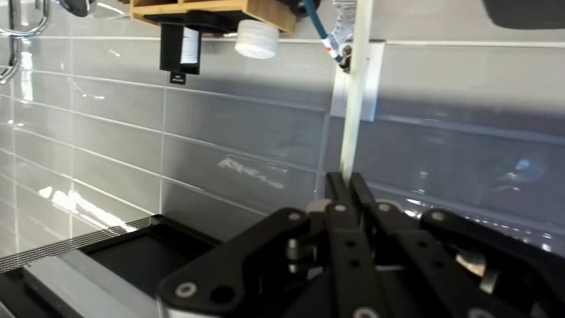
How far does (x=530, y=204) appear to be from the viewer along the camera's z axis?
1.284 feet

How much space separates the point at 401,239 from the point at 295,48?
0.480m

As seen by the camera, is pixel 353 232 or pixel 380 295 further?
pixel 353 232

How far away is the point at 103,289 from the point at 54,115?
0.746 metres

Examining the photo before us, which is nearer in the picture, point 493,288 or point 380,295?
point 380,295

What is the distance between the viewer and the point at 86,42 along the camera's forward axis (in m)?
0.846

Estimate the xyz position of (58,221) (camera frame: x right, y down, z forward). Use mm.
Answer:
(-719, 196, 1030)

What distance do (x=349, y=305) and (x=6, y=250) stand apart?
1676 millimetres

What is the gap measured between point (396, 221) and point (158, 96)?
2.305 feet

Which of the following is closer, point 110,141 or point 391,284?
point 391,284

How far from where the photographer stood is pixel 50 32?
934 mm

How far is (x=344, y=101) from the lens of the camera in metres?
0.494

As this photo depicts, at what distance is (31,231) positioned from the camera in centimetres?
114.6

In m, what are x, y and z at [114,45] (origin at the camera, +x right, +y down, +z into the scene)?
(-0.414, -0.279, 0.787)

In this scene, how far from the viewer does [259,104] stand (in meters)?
0.579

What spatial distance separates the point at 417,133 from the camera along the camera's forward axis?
448 mm

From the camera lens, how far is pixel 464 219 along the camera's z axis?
11.9cm

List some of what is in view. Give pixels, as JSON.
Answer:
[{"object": "knife", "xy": [354, 93]}]
